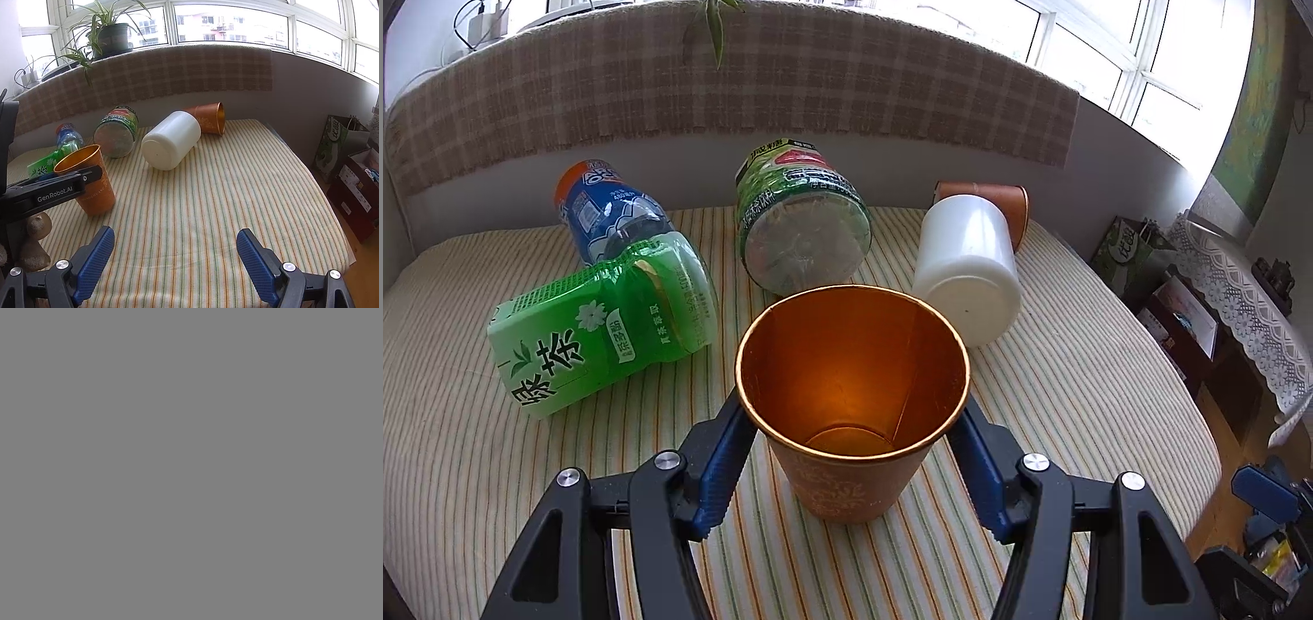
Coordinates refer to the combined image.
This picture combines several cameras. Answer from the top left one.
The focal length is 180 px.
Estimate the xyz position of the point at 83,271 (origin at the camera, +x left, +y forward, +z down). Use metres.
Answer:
(0.047, 0.058, 0.051)

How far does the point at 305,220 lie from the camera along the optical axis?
20.9cm

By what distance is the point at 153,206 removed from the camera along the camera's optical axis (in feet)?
0.82

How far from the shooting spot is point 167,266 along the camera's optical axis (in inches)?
6.86

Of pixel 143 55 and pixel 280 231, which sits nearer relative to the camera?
pixel 280 231

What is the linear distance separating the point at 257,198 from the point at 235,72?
0.35 meters

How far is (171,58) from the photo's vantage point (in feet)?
1.36

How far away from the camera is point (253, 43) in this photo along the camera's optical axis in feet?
3.62

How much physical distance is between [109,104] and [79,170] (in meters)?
0.34

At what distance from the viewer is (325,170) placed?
0.60 metres

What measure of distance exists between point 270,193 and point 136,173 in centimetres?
22.9

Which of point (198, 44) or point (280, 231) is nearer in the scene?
point (280, 231)

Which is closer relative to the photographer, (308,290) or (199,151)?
(308,290)

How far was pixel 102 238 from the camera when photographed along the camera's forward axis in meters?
0.09

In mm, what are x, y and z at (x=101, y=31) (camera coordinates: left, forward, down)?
(262, 434, -405)

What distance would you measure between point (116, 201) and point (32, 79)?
75.2 centimetres

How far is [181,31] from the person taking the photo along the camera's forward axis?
1.02 metres
